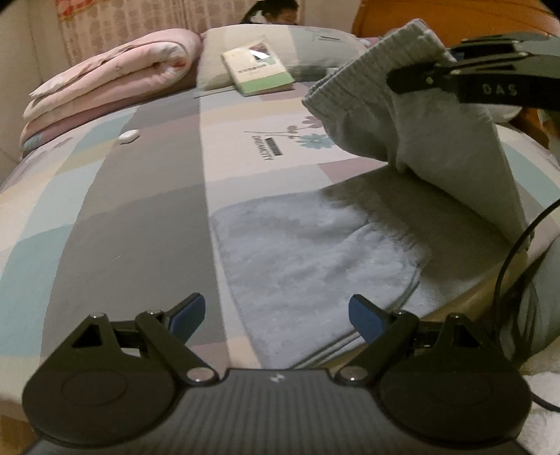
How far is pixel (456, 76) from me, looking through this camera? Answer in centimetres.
9.7cm
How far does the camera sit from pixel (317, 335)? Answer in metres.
0.199m
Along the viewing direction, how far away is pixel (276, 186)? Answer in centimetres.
35.8cm
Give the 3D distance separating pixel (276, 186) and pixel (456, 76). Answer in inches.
11.0in
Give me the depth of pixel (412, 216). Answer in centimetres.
28.4cm
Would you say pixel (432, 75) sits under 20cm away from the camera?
yes
